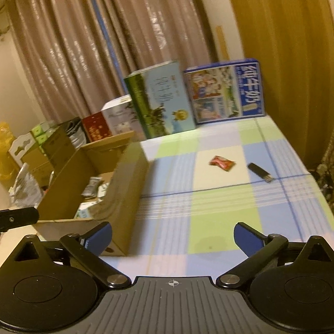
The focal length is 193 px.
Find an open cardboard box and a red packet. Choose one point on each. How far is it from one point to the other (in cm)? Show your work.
Open cardboard box: pixel (127, 195), depth: about 43.9 cm
Red packet: pixel (221, 163), depth: about 51.3 cm
Offset in the image plane: about 25.2 cm
Depth offset = 51.3 - 43.9 = 7.4 cm
Distance = sqrt(offset in the image plane^2 + depth offset^2) = sqrt(25.2^2 + 7.4^2) = 26.3 cm
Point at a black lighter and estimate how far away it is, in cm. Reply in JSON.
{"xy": [260, 171], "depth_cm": 45.0}
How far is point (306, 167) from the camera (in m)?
0.923
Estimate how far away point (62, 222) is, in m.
0.318
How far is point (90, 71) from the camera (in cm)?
141.4
